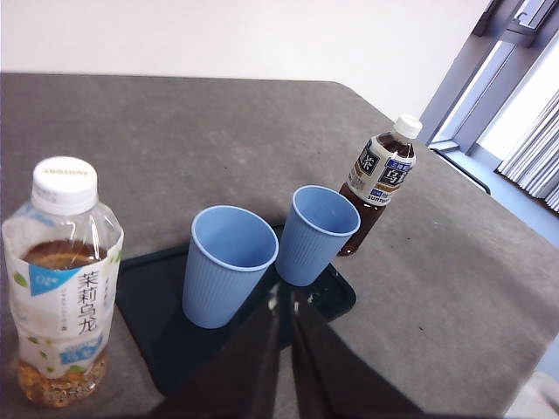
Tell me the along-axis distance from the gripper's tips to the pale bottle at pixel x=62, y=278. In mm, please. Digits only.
88

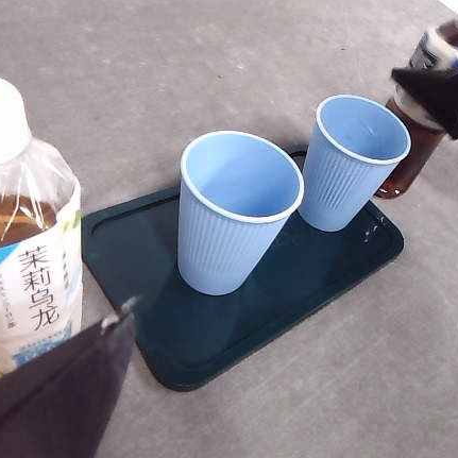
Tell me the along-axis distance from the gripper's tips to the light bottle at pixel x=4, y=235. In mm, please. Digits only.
58

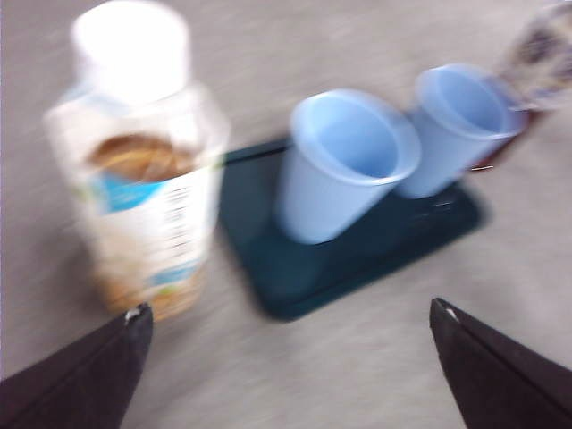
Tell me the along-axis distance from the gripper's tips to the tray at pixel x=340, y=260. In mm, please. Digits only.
212

